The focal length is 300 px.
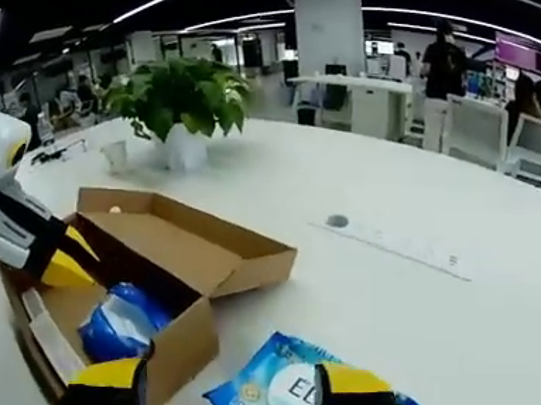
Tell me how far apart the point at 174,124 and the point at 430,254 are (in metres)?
0.608

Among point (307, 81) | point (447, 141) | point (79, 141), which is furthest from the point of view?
point (307, 81)

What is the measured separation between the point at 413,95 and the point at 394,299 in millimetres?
2862

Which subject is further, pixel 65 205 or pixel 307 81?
pixel 307 81

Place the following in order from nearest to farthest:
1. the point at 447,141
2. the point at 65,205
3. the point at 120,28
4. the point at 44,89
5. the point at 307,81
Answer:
the point at 65,205 → the point at 447,141 → the point at 307,81 → the point at 44,89 → the point at 120,28

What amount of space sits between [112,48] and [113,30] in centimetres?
43.3

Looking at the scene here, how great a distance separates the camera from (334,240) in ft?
1.531

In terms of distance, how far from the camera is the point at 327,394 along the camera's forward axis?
0.073m

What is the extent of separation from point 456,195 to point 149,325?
68.1cm

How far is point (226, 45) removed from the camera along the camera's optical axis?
18.555 feet

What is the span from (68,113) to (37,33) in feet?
6.351

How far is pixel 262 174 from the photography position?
709mm

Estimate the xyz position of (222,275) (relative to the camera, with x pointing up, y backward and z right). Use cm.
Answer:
(-8.0, -31.5, -5.1)

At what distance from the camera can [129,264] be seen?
0.318m

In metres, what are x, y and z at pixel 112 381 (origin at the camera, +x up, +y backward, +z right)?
(-0.058, -0.074, -0.050)

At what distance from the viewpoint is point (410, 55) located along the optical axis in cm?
503.6

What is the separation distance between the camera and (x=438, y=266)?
15.74 inches

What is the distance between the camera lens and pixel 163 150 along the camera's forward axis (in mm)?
734

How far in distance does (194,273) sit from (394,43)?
22.536 feet

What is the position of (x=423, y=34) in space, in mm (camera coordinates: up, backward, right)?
(3632, -5122, 3406)

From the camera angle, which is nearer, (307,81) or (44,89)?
(307,81)

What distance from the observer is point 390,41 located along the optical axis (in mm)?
5363

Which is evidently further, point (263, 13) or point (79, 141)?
point (263, 13)
